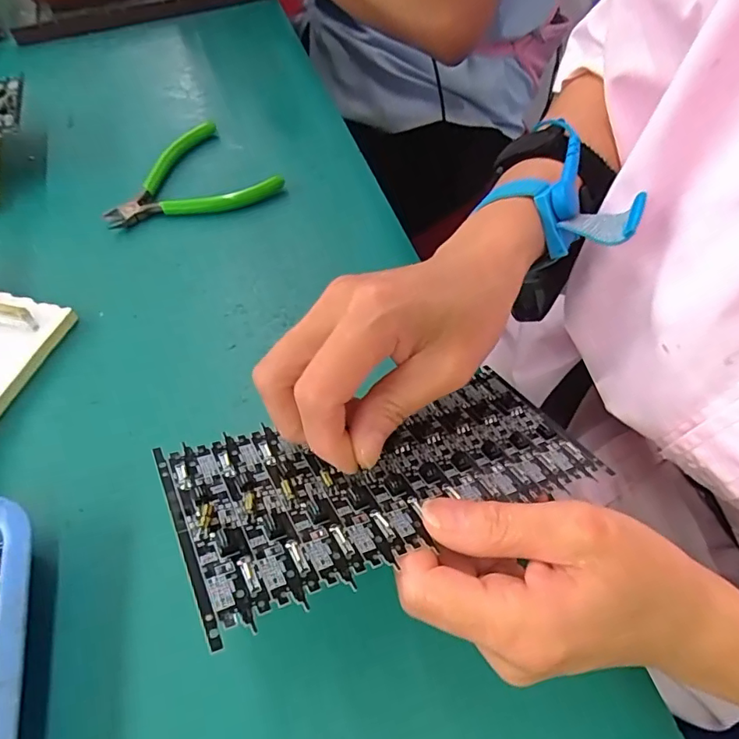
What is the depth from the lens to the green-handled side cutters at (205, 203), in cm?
35.9
